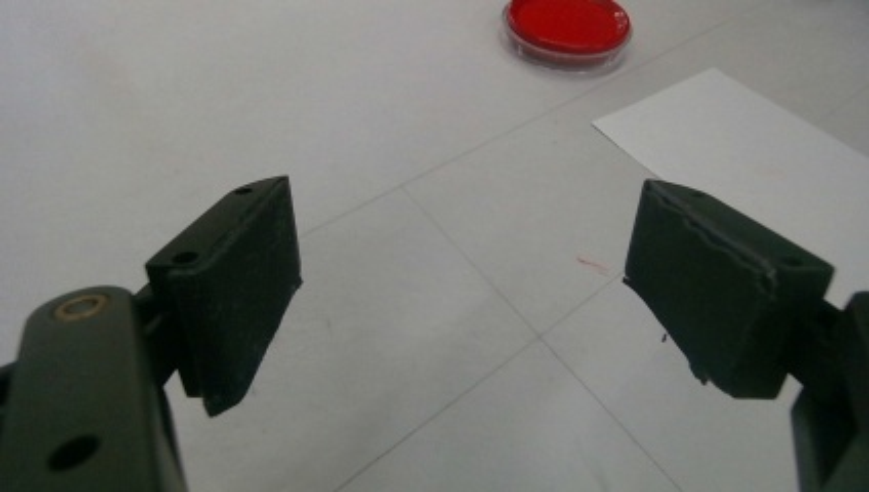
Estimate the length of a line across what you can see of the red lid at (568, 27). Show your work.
True size ≈ 7.4 cm
Edge pixels: (511, 27), (630, 27)
Size in pixels = 630 - 511 = 119 px
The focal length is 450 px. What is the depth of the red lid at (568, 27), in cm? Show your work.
Distance = focal length · true size / size in pixels = 450 · 7.4 / 119 = 28.0 cm
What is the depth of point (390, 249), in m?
0.19
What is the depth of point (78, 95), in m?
0.24
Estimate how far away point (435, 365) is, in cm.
15.8
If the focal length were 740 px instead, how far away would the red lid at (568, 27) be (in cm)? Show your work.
Distance = focal length · true size / size in pixels = 740 · 7.4 / 119 = 46.0 cm
